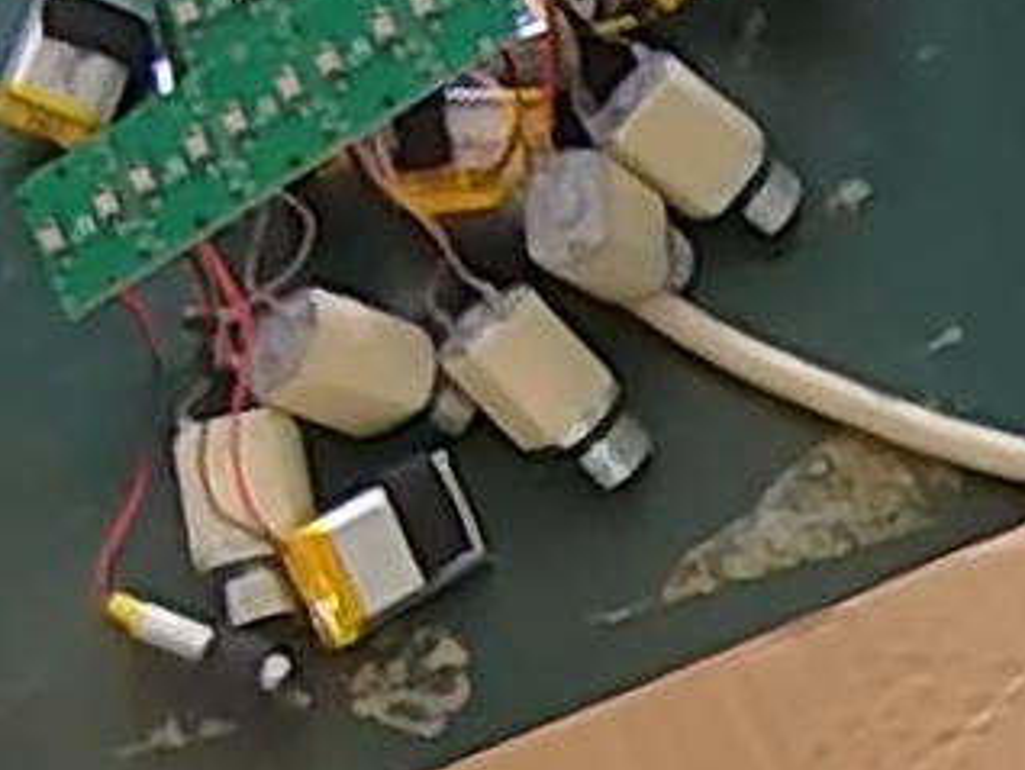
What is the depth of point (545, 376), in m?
0.377
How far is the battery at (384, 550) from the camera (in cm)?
37.0
